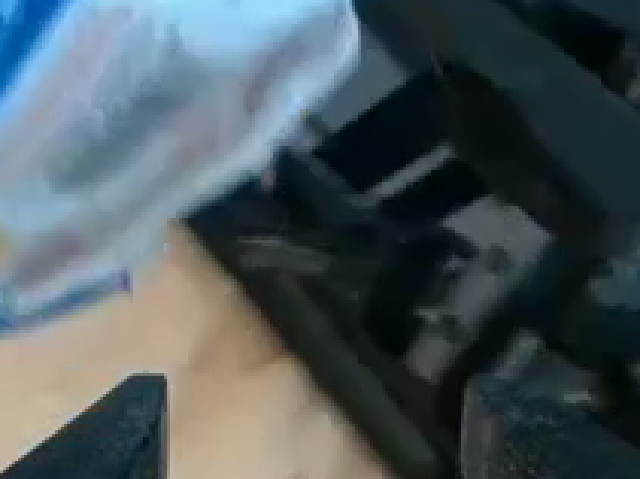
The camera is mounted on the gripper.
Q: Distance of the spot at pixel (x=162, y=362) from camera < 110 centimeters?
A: yes
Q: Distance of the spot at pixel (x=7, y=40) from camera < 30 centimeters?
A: yes
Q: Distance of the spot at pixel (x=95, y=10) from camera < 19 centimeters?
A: yes
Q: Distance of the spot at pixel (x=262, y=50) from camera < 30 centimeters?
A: yes
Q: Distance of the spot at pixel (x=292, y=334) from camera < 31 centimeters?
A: no
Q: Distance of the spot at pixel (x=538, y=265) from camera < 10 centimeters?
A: no
